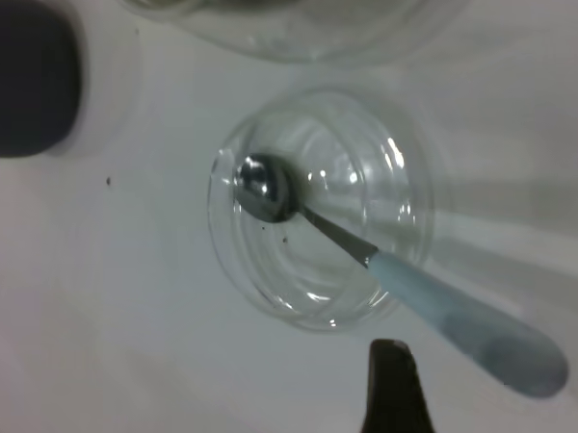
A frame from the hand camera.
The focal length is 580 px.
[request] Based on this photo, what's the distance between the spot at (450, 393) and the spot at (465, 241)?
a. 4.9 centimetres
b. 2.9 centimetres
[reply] a. 4.9 centimetres
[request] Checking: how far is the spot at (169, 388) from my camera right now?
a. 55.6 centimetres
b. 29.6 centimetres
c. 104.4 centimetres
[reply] b. 29.6 centimetres
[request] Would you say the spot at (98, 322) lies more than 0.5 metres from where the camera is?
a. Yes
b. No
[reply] b. No
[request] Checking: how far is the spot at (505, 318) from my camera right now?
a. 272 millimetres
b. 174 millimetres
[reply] b. 174 millimetres
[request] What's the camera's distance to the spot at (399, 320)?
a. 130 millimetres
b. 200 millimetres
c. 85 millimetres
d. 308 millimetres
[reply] b. 200 millimetres
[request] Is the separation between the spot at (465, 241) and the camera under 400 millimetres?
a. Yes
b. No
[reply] a. Yes
